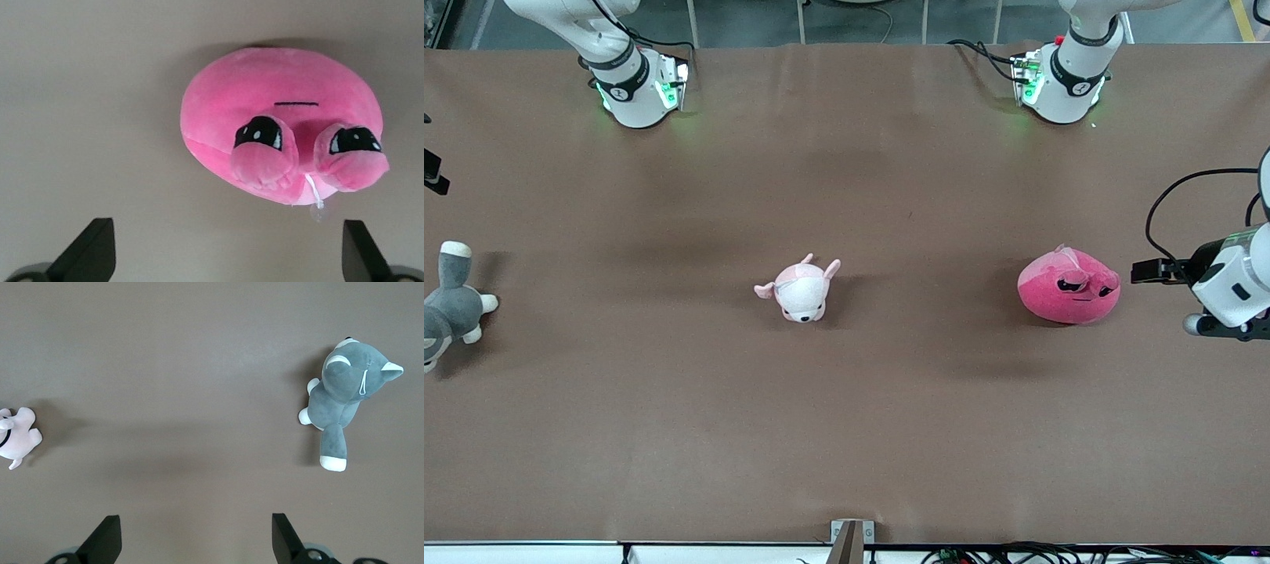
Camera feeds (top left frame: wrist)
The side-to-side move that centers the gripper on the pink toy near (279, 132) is one inch right.
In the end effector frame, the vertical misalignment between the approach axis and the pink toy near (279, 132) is one inch up.
